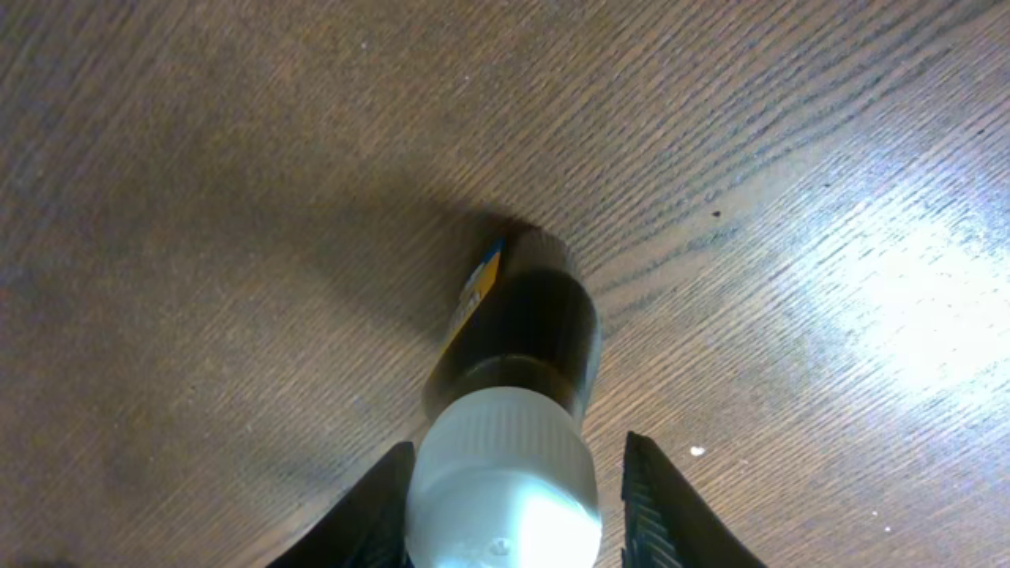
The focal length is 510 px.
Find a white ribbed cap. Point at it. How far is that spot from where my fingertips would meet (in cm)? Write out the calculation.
Where the fingertips would meet: at (499, 470), depth: about 9.5 cm
White ribbed cap: at (502, 511), depth: about 6.9 cm
Forward = object depth - fingertip depth = 6.9 - 9.5 = -2.6 cm
Right of the fingertips: about 0.1 cm
Down from the fingertips: about -0.4 cm
Straight-line distance = sqrt(forward^2 + right^2 + down^2) = sqrt((-2.6)^2 + 0.1^2 + (-0.4)^2) = 2.6 cm
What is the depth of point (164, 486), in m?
0.213
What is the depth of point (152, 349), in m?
0.193
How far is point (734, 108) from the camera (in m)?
0.158
